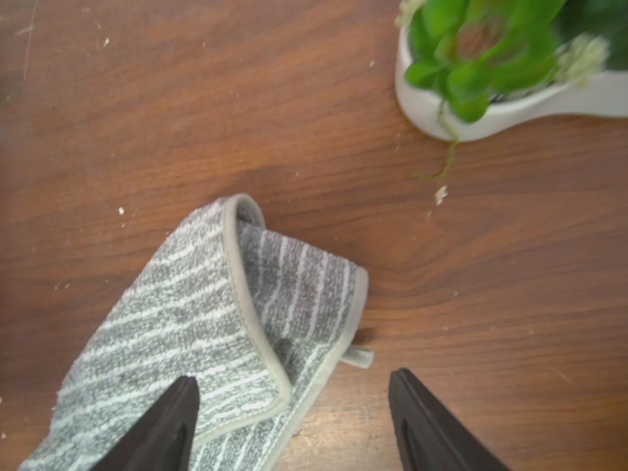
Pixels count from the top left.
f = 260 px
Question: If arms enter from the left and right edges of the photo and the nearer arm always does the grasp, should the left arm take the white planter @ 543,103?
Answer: no

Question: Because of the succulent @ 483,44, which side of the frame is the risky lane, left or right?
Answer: right

